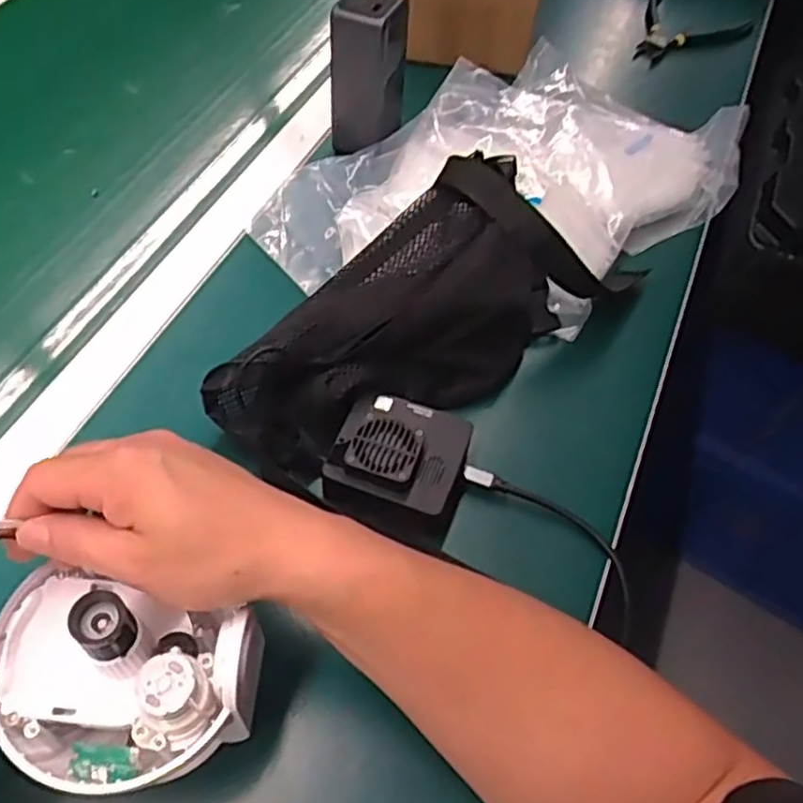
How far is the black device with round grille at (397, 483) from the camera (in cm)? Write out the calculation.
Endpoints: (330, 450), (460, 495)
Physical span ~ 8.5 cm
Span in the image = sqrt((460 - 330)**2 + (495 - 450)**2) = 138 px
Focal length ~ 720 px
Depth = focal length * physical span / span in the image = 720 * 8.5 / 138 = 44.3 cm
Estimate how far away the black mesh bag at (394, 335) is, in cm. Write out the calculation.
Endpoints: (258, 460), (538, 211)
Physical span ~ 25.2 cm
Span in the image = sqrt((538 - 258)**2 + (460 - 211)**2) = 375 px
Depth = focal length * physical span / span in the image = 720 * 25.2 / 375 = 48.4 cm
